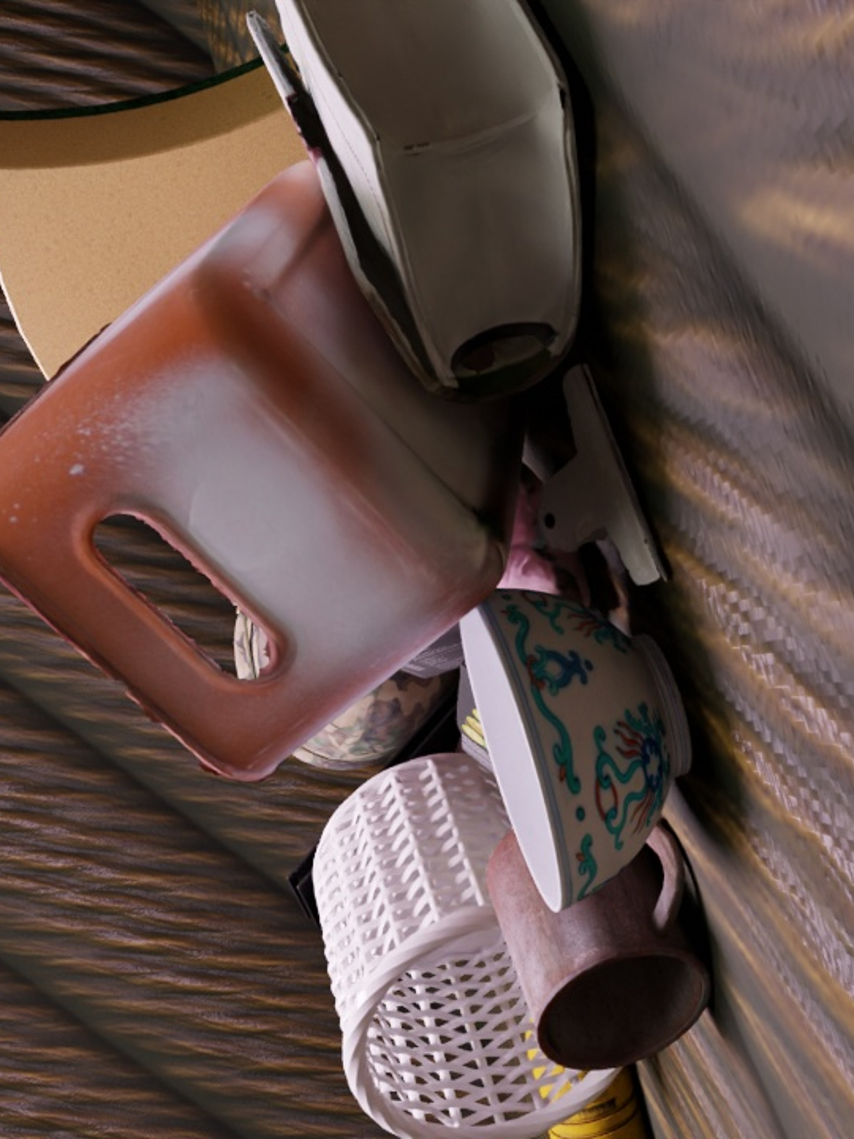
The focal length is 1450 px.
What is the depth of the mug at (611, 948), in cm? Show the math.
Edges: (658, 826), (656, 1053)
Real size ≈ 11.5 cm
Size in pixels = √((658 − 656)² + (1053 − 826)²) = 227 px
Distance from the camera = focal length × real size ÷ size in pixels = 1450 × 11.5 ÷ 227 = 73.5 cm
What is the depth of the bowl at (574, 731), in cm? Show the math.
Edges: (501, 588), (601, 888)
Real size ≈ 13.9 cm
Size in pixels = √((601 − 501)² + (888 − 588)²) = 316 px
Distance from the camera = focal length × real size ÷ size in pixels = 1450 × 13.9 ÷ 316 = 63.8 cm
